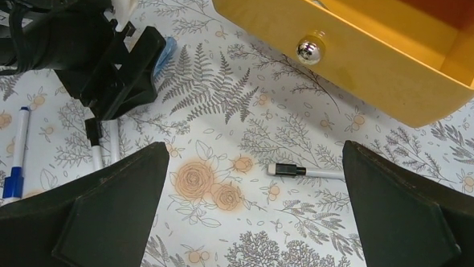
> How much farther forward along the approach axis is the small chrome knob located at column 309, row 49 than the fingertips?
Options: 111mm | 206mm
111mm
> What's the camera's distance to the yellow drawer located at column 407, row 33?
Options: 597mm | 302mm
302mm
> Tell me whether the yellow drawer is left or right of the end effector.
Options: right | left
right
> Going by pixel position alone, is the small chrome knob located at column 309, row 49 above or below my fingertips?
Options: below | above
above
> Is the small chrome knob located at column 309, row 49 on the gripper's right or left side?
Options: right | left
right
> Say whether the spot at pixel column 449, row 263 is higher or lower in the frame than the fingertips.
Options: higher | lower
lower
